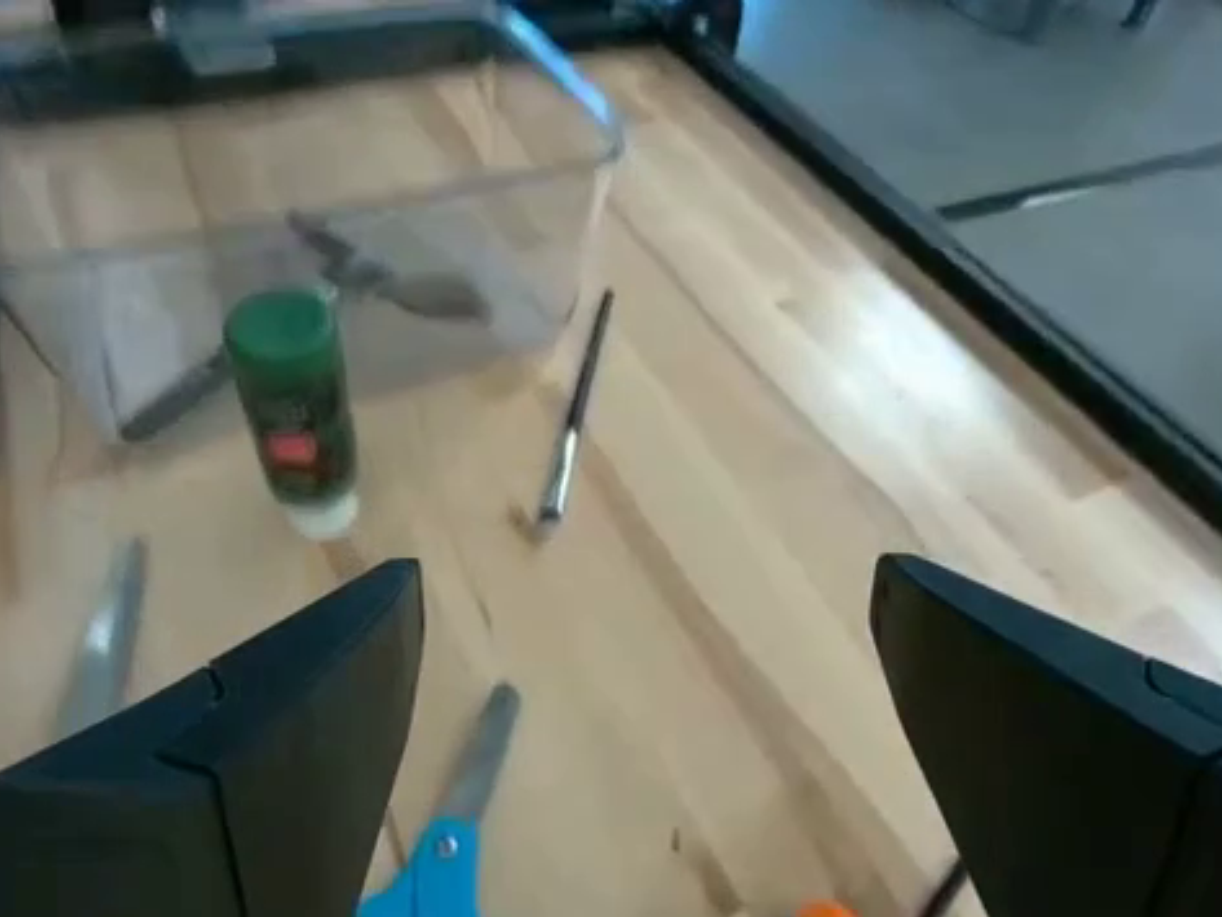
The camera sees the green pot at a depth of 255 millimeters.
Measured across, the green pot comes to 30 millimeters.
